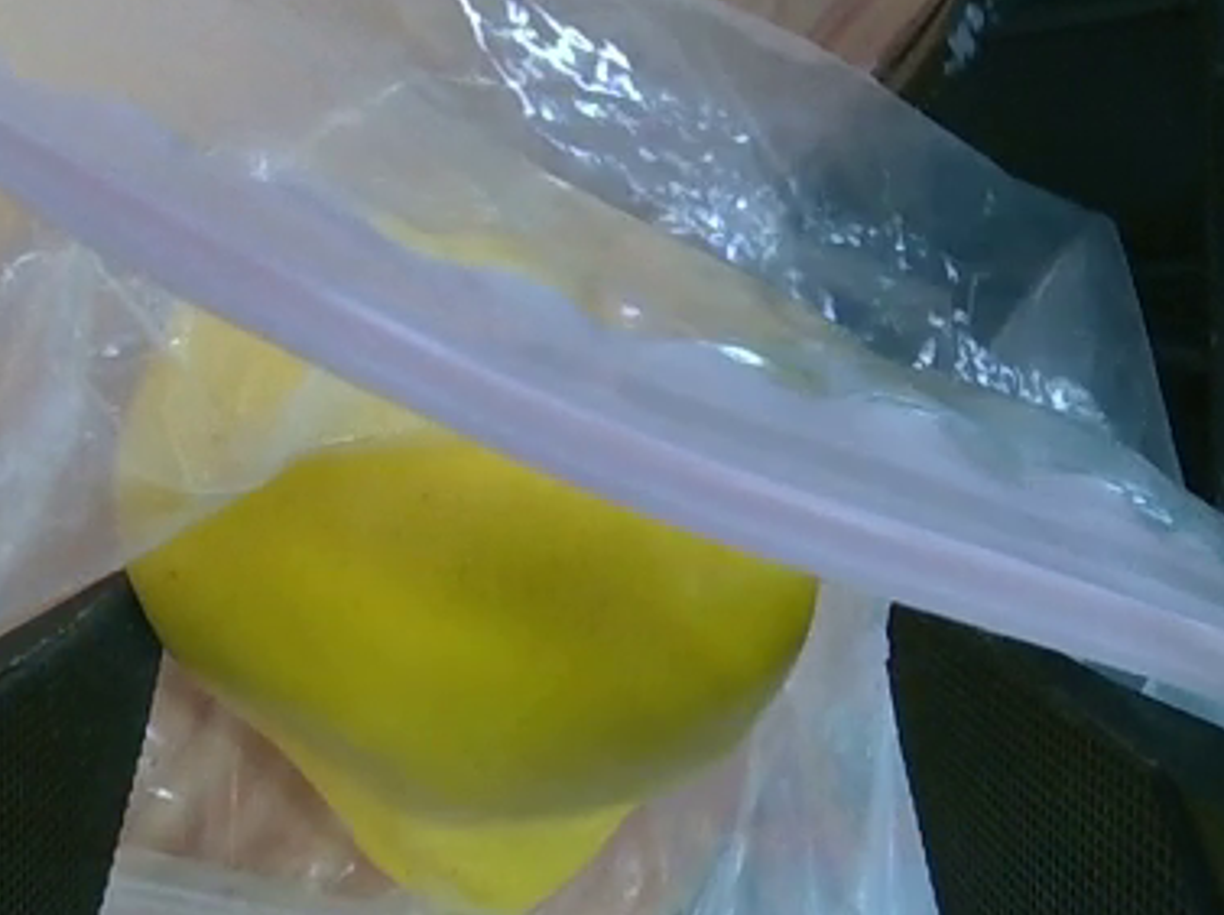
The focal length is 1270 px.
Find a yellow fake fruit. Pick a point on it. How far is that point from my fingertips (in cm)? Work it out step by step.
Where the fingertips would meet: pixel (522, 625), depth ≈ 14.9 cm
Yellow fake fruit: pixel (491, 653), depth ≈ 12.6 cm
Forward = object depth − fingertip depth = 12.6 − 14.9 = -2.3 cm
Right of the fingertips ≈ -0.3 cm
Down from the fingertips ≈ 0.0 cm
Distance = √(forward² + right² + down²) = √((-2.3)² + (-0.3)² + 0.0²) = 2.3 cm
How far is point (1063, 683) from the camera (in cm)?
11.1
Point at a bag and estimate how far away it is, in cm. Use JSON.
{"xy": [290, 85], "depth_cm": 17.0}
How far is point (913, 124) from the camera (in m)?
0.134
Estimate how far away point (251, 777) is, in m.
0.174
